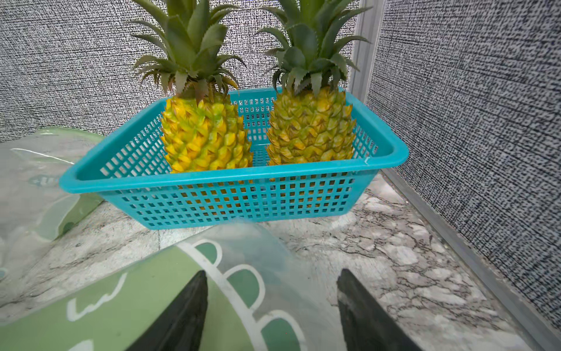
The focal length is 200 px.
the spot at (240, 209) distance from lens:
10 inches
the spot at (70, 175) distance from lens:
8 inches
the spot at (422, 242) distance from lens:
9 inches
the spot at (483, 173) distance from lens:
10 inches
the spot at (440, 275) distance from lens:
8 inches
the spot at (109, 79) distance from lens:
18 inches
